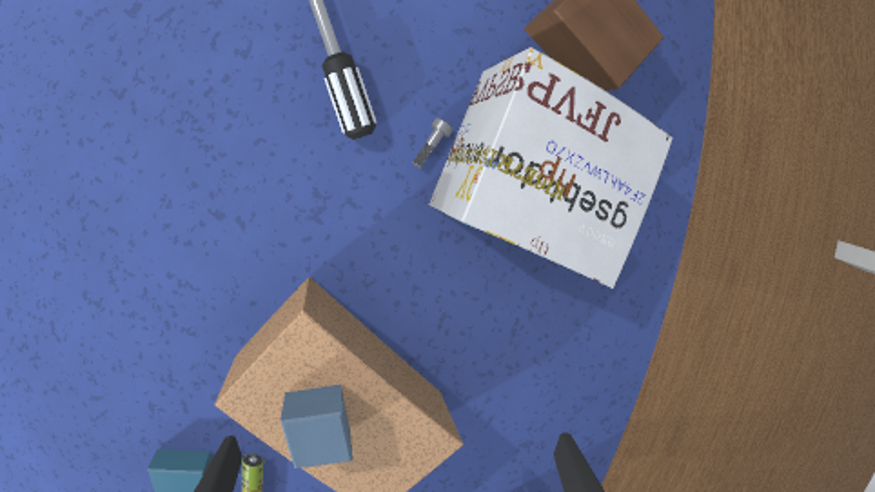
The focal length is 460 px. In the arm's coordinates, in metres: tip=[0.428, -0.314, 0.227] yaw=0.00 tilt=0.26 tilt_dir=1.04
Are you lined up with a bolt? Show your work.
Bolt: pixel (432, 140)
Spot straight below the gripper: (360, 284)
Error right in the image ≈ 0.040 m
Error up in the image ≈ 0.080 m
Image right, in the arm's axes = (cos(yaw), sin(yaw)) = (cos(0.00), sin(0.00)) = (1.000, 0.000)
Image up, in the arm's axes = (-sin(yaw), cos(yaw)) = (0.000, 1.000)
Move = error right × image right + error up × image up = 0.040 × (1.000, 0.000) + 0.080 × (0.000, 1.000) = (0.040, 0.080) m
New position = tip + move = (0.428, -0.314) + (0.040, 0.080) = (0.468, -0.234) m
Distance to move = √(0.040² + 0.080²) = 0.089 m
Lined up (within 0.02 m)? 0.089 ≥ 0.02, so no
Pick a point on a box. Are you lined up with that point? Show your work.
Box: pixel (371, 389)
Spot straight below the gripper: (360, 284)
Error right in the image ≈ -0.001 m
Error up in the image ≈ -0.034 m
Image right, in the arm's axes = (cos(yaw), sin(yaw)) = (cos(0.00), sin(0.00)) = (1.000, 0.000)
Image up, in the arm's axes = (-sin(yaw), cos(yaw)) = (0.000, 1.000)
Move = error right × image right + error up × image up = -0.001 × (1.000, 0.000) + (-0.034) × (0.000, 1.000) = (-0.001, -0.034) m
New position = tip + move = (0.428, -0.314) + (-0.001, -0.034) = (0.427, -0.348) m
Distance to move = √((-0.001)² + (-0.034)²) = 0.034 m
Lined up (within 0.02 m)? 0.034 ≥ 0.02, so no
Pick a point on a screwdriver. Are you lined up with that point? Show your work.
Screwdriver: pixel (340, 69)
Spot straight below the gripper: (360, 284)
Error right in the image ≈ -0.009 m
Error up in the image ≈ 0.117 m
Image right, in the arm's axes = (cos(yaw), sin(yaw)) = (cos(0.00), sin(0.00)) = (1.000, 0.000)
Image up, in the arm's axes = (-sin(yaw), cos(yaw)) = (0.000, 1.000)
Move = error right × image right + error up × image up = -0.009 × (1.000, 0.000) + 0.117 × (0.000, 1.000) = (-0.009, 0.117) m
New position = tip + move = (0.428, -0.314) + (-0.009, 0.117) = (0.419, -0.197) m
Distance to move = √((-0.009)² + 0.117²) = 0.117 m
Lined up (within 0.02 m)? 0.117 ≥ 0.02, so no
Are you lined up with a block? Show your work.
Block: pixel (316, 427)
Spot straight below the gripper: (360, 284)
Error right in the image ≈ -0.026 m
Error up in the image ≈ -0.036 m
Image right, in the arm's axes = (cos(yaw), sin(yaw)) = (cos(0.00), sin(0.00)) = (1.000, 0.000)
Image up, in the arm's axes = (-sin(yaw), cos(yaw)) = (0.000, 1.000)
Move = error right × image right + error up × image up = -0.026 × (1.000, 0.000) + (-0.036) × (0.000, 1.000) = (-0.026, -0.036) m
New position = tip + move = (0.428, -0.314) + (-0.026, -0.036) = (0.402, -0.350) m
Distance to move = √((-0.026)² + (-0.036)²) = 0.044 m
Lined up (within 0.02 m)? 0.044 ≥ 0.02, so no
